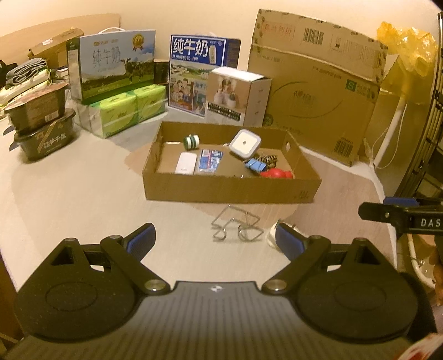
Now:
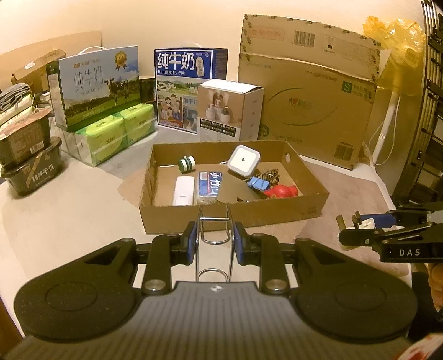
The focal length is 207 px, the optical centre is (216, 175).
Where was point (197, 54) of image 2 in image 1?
[211, 42]
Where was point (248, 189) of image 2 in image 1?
[245, 169]
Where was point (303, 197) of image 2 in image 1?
[296, 180]
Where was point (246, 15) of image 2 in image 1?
[260, 10]
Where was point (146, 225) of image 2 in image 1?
[147, 191]
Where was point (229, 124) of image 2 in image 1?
[235, 109]
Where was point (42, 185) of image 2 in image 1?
[53, 152]
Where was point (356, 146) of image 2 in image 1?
[356, 143]
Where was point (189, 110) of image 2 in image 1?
[199, 94]
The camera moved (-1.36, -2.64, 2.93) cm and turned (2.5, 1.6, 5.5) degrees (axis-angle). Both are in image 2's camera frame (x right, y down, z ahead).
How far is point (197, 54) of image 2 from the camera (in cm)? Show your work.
Match in image 1: (211, 42)
Lens distortion: too large to triangulate
Depth ≈ 51.6 cm
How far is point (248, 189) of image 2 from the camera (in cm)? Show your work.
Match in image 1: (245, 169)
Lens distortion: small
Corrected for the turn = (245, 169) rotated by (-2.5, -1.6, -5.5) degrees = (239, 176)
Disparity in y = 176 - 189 = -13 px
Pixels from centre = 176 - 175 = 1 px
Depth = (focal length · move down - pixels from centre · move ahead) / disparity = (207 · (-2.64) - 1 · 2.93) / (-13) = (-546.48 - 2.93) / (-13) = -549.41 / (-13) = 42.3 cm
